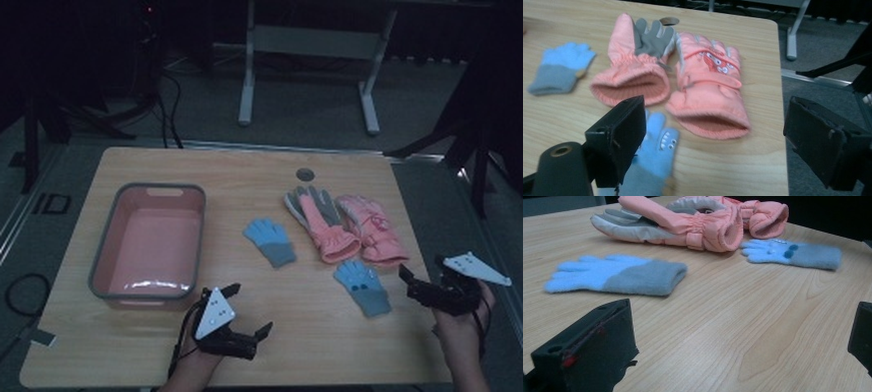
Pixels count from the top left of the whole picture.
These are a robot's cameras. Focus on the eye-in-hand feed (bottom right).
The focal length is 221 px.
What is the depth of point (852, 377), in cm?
15.5
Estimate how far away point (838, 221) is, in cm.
44.9
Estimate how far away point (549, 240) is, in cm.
31.5
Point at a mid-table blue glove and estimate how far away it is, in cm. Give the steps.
Pixel: (616, 274)
Edge pixels: (555, 272), (684, 276)
Apparent span = sqrt((684 - 555)**2 + (276 - 272)**2) = 129 px
Physical span ~ 13.7 cm
Distance = focal length * physical span / apparent span = 221 * 13.7 / 129 = 23.5 cm
